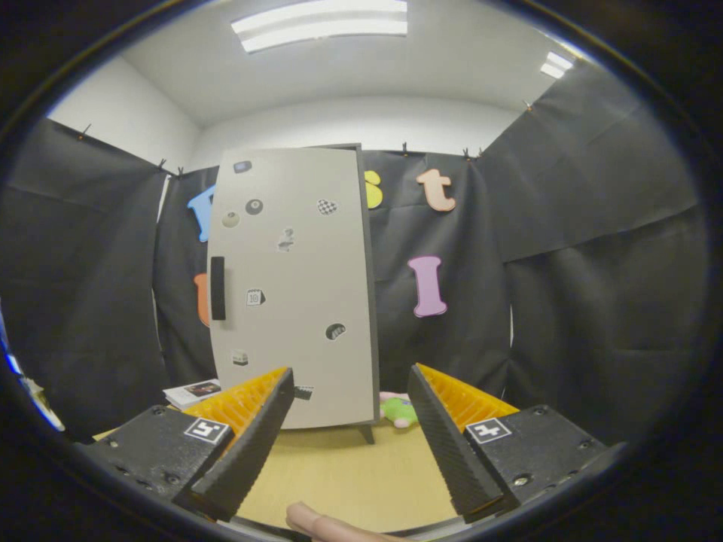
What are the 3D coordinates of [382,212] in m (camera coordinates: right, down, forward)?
(0.107, -0.328, 1.158)

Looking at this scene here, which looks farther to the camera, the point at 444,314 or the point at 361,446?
the point at 444,314

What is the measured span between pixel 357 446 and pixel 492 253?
1140 millimetres

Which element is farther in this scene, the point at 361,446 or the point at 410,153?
the point at 410,153

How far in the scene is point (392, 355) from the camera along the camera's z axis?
1063 millimetres

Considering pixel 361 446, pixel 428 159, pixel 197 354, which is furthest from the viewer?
pixel 428 159

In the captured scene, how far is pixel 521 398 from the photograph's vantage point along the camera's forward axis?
83.2 cm

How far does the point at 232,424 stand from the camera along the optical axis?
2.88 inches

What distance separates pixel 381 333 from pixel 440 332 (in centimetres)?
28.5

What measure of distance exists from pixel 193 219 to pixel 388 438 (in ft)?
4.66

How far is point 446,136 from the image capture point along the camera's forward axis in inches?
54.47

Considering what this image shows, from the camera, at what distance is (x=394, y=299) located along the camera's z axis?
1.10m

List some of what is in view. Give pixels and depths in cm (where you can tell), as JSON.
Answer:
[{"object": "shoe cabinet", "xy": [295, 286]}, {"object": "black vertical handle", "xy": [218, 288]}, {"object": "small booklet", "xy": [193, 392], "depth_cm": 57.2}]

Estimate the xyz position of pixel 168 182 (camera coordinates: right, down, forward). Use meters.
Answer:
(-1.176, -0.638, 1.030)

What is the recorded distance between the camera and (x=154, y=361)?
2.533ft

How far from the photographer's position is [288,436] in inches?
21.42

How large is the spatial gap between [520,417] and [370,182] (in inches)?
49.84

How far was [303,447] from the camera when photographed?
0.49 meters
